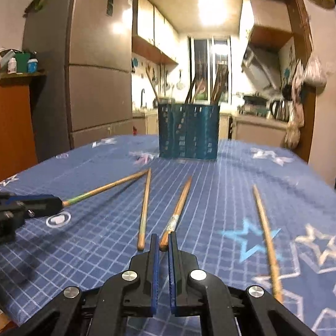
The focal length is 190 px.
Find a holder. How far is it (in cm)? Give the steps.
Pixel: (187, 131)
Edges: (158, 130), (218, 132)
Size in pixels = √((218 - 158)² + (132 - 130)²) = 60 px
Actual size ≈ 14.2 cm
Distance from the camera = focal length · actual size / size in pixels = 190 · 14.2 / 60 = 45.0 cm
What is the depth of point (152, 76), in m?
2.819
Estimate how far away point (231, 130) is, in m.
2.490
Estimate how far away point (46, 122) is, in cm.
88.6
